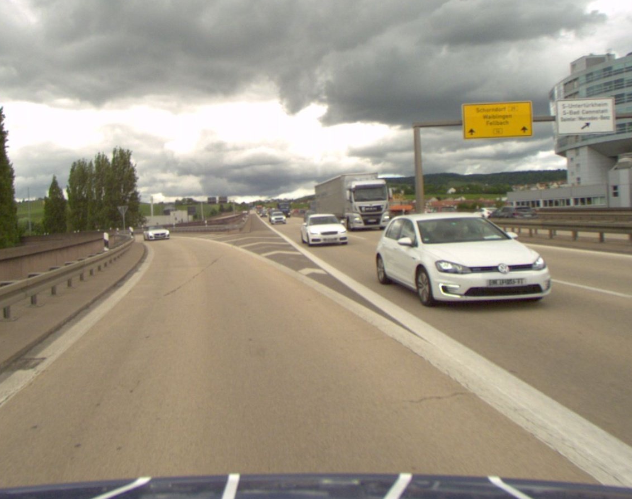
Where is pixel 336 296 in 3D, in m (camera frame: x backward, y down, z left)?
(-10.21, 0.91, -0.31)

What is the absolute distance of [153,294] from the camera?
11414 millimetres

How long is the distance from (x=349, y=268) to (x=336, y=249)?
21.6 ft

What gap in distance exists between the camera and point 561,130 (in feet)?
120

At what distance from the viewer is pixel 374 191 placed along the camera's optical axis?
120 ft

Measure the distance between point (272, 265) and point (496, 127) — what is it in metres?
25.3

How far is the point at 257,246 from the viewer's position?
25493 mm

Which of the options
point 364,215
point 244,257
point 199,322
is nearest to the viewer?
point 199,322

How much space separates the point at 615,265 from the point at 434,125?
24.6 m

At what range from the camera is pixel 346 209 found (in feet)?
116

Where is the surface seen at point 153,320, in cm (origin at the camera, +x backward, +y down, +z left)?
(-849, 123, 284)

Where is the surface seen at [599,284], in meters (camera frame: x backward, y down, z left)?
(-10.51, 0.63, -5.16)

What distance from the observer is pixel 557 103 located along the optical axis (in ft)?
119

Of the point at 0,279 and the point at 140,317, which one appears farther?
the point at 0,279

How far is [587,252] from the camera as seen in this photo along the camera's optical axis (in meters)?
15.9

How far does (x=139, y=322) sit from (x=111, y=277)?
688 centimetres

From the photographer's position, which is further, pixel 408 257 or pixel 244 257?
pixel 244 257

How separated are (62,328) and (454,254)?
265 inches

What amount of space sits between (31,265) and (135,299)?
302 centimetres

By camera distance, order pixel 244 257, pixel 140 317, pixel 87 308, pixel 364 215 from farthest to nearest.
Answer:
1. pixel 364 215
2. pixel 244 257
3. pixel 87 308
4. pixel 140 317

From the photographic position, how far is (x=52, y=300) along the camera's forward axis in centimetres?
994

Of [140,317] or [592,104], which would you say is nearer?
[140,317]

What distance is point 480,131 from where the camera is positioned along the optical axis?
3601 centimetres
